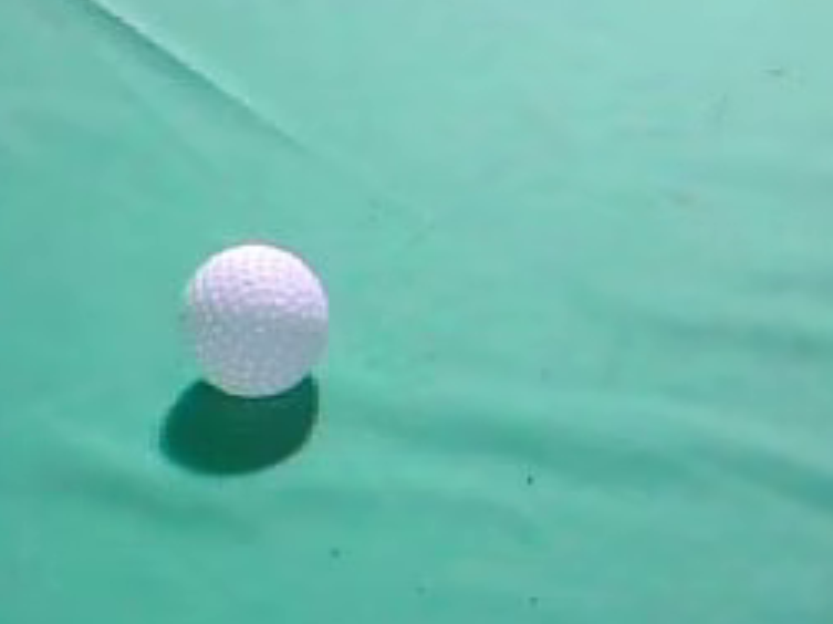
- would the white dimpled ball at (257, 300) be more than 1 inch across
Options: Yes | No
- Yes
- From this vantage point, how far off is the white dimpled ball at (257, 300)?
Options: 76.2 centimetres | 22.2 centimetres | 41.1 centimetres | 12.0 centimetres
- 41.1 centimetres
